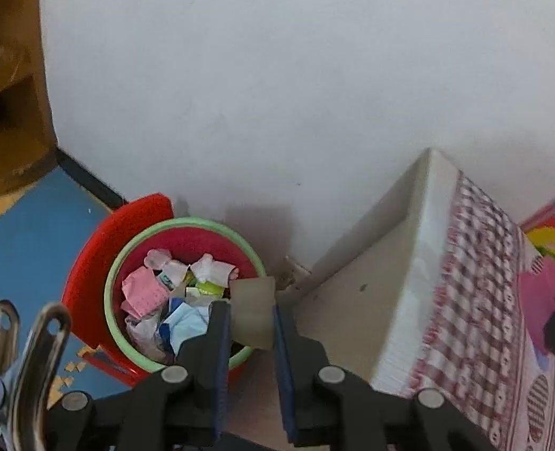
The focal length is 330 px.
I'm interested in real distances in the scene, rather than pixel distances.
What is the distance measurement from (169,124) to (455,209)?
0.517m

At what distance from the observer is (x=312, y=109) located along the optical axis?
43.9 centimetres

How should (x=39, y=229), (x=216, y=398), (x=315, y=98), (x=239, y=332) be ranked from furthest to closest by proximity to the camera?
(x=39, y=229) > (x=315, y=98) > (x=239, y=332) > (x=216, y=398)

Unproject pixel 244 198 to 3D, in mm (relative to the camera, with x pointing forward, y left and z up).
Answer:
(640, 65, 52)

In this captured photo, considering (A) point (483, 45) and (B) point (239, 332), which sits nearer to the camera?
(B) point (239, 332)

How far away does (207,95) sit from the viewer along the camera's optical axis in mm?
499

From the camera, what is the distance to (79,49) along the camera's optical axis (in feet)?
1.742

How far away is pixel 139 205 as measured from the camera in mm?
497

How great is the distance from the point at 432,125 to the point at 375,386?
322mm

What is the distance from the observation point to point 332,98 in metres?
0.412

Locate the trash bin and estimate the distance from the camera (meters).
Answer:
(112, 290), 0.427 meters

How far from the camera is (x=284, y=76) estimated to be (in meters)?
0.419

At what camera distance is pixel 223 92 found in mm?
482

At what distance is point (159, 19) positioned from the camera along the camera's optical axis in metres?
0.422

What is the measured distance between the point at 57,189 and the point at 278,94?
889 mm

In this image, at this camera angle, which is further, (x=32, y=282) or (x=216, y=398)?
(x=32, y=282)

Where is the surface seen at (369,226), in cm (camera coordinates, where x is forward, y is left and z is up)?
(54.2, -15.8, -0.1)

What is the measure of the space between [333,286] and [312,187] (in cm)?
18.5
